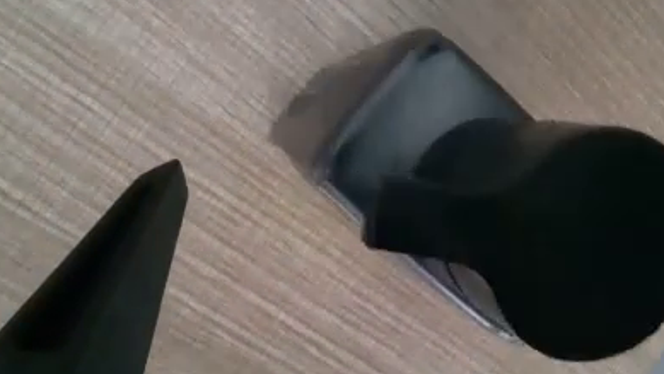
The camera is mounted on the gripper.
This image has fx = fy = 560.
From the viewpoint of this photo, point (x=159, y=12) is 185 mm away.
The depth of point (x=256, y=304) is 205 mm.
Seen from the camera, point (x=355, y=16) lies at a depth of 198 mm.
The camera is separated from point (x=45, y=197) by 185 mm.
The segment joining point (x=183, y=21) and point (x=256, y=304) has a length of 102 mm.
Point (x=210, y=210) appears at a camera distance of 197 mm.
